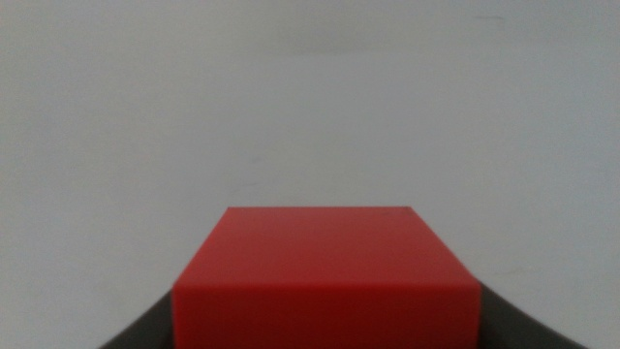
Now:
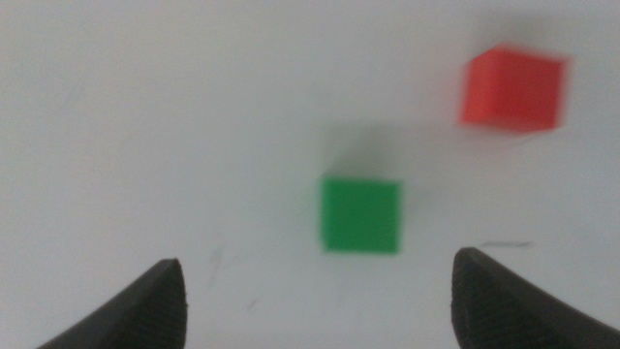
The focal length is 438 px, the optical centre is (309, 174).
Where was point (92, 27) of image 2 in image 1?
out of view
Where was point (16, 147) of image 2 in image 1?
out of view
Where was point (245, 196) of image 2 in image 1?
out of view
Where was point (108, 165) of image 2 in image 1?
out of view
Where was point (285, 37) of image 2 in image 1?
[81, 207]
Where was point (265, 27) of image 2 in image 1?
[51, 196]
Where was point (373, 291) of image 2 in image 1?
out of view
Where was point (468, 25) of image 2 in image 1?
[351, 166]
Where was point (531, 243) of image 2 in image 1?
out of view
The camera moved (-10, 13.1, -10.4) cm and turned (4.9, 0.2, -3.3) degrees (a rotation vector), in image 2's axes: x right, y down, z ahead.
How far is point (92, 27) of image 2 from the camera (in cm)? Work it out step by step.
Match in image 1: out of view, so can't triangulate
Depth by eye ≈ 31.7 cm
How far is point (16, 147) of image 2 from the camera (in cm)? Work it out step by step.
Match in image 1: out of view, so can't triangulate
Depth by eye ≈ 31.3 cm
